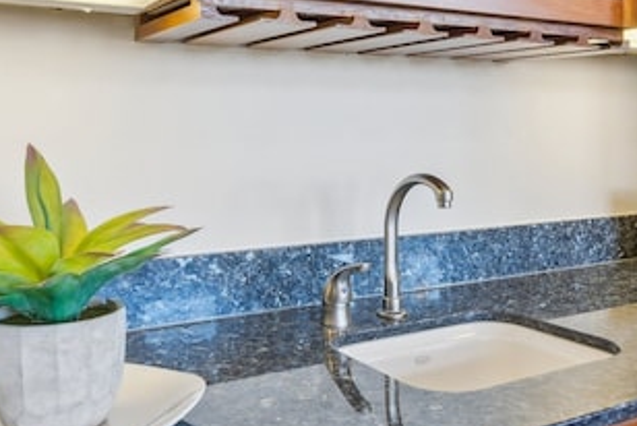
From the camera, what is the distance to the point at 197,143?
121cm

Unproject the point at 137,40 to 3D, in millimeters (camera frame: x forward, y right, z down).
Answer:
(1136, -281, -269)

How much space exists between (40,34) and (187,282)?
44cm

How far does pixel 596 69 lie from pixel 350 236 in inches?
29.0

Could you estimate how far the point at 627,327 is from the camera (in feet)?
3.82

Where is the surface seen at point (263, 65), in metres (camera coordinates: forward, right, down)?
(1.25, -0.09, -0.25)

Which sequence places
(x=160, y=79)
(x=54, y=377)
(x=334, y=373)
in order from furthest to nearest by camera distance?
1. (x=160, y=79)
2. (x=334, y=373)
3. (x=54, y=377)

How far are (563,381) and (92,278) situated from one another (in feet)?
1.90

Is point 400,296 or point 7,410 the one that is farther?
point 400,296

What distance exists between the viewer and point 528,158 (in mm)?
1553

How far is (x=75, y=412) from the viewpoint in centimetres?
73

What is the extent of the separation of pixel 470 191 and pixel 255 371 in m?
0.68

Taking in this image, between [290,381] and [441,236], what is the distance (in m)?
0.59

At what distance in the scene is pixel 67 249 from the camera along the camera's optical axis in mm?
752

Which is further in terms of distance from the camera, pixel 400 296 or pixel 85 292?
pixel 400 296

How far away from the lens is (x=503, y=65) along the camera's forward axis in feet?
4.93

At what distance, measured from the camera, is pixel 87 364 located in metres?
0.73

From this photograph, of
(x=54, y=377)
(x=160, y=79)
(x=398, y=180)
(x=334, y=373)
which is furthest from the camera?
(x=398, y=180)

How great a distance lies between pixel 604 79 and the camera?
166 cm

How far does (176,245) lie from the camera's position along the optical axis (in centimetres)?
120

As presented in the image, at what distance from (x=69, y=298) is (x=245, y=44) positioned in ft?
1.97

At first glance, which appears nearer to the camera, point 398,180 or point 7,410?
point 7,410

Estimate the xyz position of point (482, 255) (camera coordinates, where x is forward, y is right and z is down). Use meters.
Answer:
(1.49, 0.33, 0.08)
